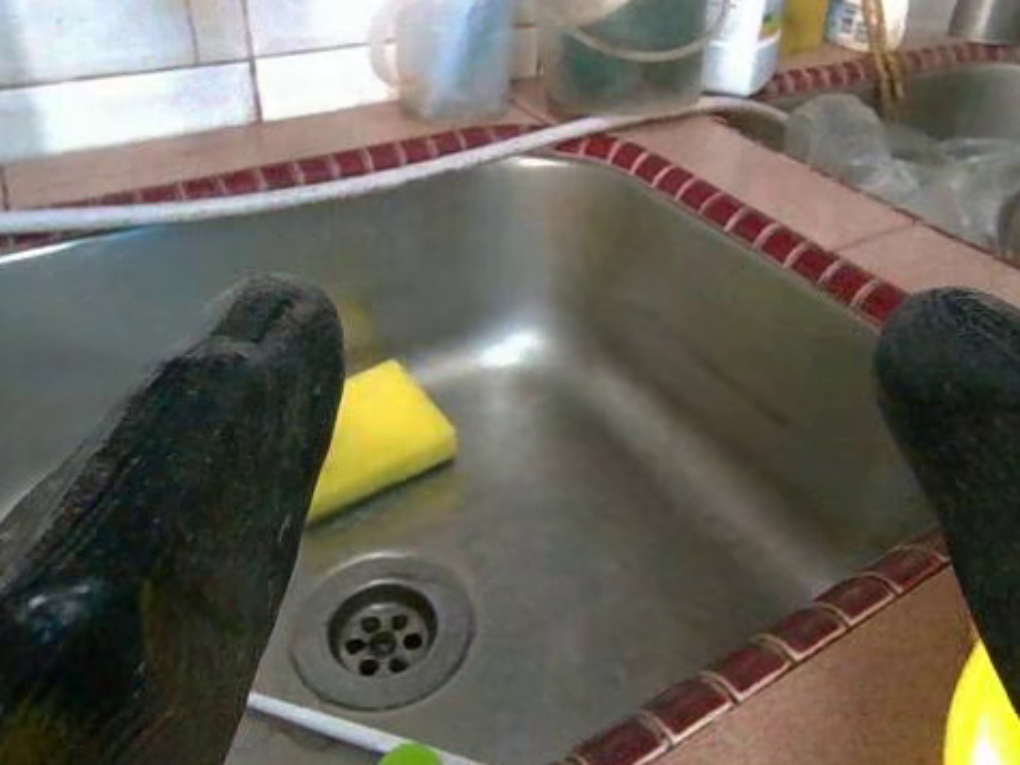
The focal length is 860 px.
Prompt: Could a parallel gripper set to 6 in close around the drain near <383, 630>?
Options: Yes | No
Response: Yes

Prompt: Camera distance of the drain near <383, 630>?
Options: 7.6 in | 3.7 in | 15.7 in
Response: 15.7 in

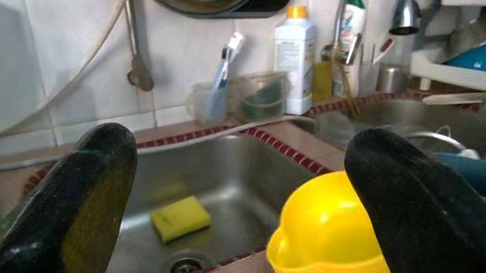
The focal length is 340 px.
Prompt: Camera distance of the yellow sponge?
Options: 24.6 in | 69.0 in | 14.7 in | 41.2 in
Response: 24.6 in

